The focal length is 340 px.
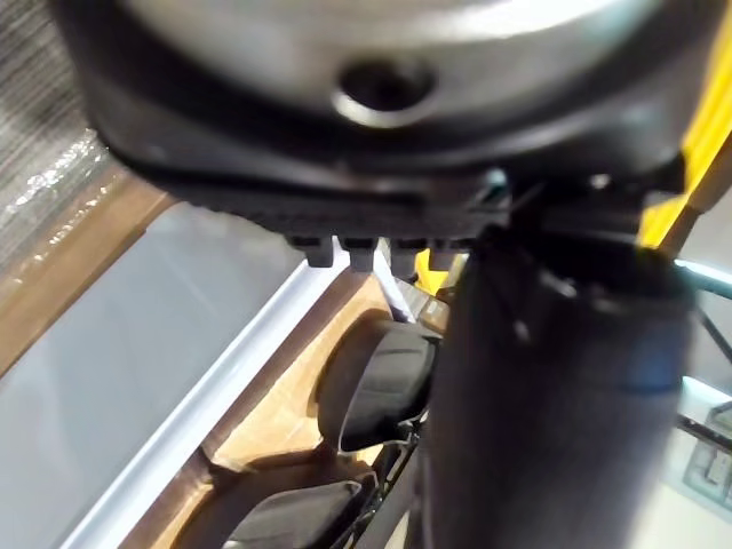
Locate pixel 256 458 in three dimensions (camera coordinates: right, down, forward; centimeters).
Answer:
(-11.7, 15.3, 32.0)

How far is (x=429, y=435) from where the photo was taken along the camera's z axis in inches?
2.76

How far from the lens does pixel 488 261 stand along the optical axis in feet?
0.176

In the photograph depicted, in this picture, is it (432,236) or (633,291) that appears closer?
(633,291)

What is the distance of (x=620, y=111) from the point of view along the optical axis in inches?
1.70

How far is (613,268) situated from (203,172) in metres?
0.062

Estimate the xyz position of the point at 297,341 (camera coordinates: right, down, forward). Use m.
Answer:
(-0.078, 0.044, 0.315)

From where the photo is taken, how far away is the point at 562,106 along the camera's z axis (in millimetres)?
43

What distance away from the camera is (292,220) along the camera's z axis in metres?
0.072

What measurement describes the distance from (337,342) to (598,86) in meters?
0.311

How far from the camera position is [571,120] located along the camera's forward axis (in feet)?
0.145

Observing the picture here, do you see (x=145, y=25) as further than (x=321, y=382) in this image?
No

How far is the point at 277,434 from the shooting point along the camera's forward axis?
1.108 ft

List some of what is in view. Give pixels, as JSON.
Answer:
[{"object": "housing", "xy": [378, 383]}]

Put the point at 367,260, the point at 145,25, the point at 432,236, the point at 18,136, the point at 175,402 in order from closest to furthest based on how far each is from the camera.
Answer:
the point at 145,25
the point at 432,236
the point at 367,260
the point at 175,402
the point at 18,136

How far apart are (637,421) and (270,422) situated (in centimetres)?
33.2

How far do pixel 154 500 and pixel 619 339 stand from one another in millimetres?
373

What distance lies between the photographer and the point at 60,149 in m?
0.510
